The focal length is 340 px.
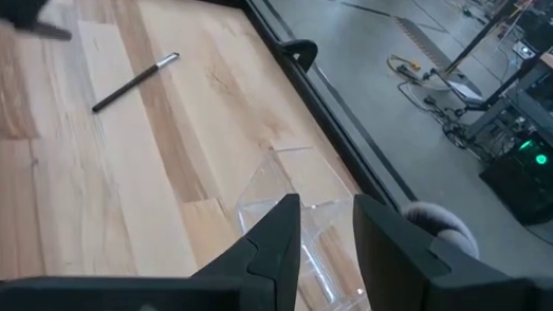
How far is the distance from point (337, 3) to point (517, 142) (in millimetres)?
2233

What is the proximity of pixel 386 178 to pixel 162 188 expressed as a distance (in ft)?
5.83

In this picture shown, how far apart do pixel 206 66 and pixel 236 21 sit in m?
0.16

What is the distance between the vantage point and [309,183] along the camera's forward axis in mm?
394

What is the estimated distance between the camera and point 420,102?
283.4 centimetres

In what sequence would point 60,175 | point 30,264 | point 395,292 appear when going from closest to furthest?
point 395,292 → point 30,264 → point 60,175

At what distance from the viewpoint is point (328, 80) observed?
7.853 feet

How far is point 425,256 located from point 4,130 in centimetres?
33.2

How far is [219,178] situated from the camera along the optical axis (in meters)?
0.34

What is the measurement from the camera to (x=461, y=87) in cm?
317.1

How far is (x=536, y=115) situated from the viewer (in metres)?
2.28

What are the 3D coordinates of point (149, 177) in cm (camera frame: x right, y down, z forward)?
(-11.2, 1.9, 31.2)

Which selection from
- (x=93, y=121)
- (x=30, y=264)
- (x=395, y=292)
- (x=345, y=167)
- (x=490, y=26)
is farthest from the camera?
(x=490, y=26)

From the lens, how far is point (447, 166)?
232.8cm

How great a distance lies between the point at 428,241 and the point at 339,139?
1.265 ft

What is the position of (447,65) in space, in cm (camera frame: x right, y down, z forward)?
(183.3, -96.7, 354.1)

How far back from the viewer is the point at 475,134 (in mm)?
2726

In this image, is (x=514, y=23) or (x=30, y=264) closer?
(x=30, y=264)

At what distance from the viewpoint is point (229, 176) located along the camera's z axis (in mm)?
351

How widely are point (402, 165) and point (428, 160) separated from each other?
0.31 meters

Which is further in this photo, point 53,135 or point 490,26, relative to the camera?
point 490,26

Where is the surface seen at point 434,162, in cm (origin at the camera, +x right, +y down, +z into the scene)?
(107.6, 4.6, 228.6)

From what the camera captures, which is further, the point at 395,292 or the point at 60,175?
the point at 60,175
